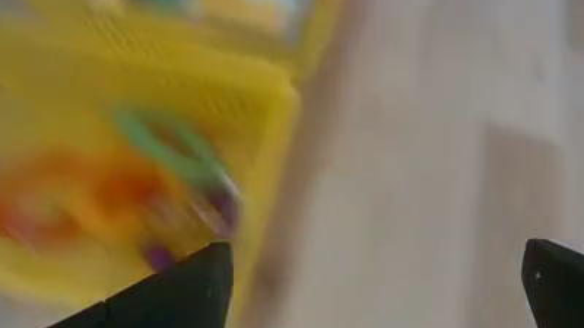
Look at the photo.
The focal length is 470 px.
Input: How far is the yellow basket at pixel (15, 99) from the tool's pointing line, up or down, in the wrist camera image in centimeters? Reply in plain English.
Output: Roughly 1.2 cm up.
Input: Along the gripper's forward direction, how far do the fingertips have left to the yellow basket at pixel (15, 99) in centimeters? Reply in plain English.
Output: 14.1 cm forward.
Input: Based on this wrist cam shot, is the yellow basket at pixel (15, 99) left of where the TCP is now? (yes/no)
Output: Yes.
